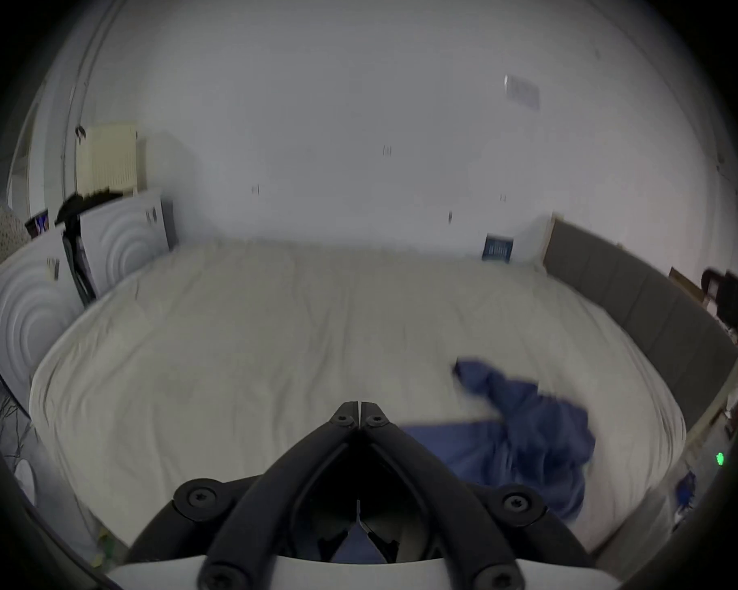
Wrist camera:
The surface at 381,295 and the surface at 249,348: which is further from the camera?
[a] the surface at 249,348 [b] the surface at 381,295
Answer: [b]
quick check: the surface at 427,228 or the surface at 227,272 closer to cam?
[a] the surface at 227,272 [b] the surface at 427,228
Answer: [a]
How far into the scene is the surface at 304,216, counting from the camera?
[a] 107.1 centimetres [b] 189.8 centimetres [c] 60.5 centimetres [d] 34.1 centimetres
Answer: [a]
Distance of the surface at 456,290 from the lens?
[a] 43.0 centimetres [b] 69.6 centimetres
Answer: [b]
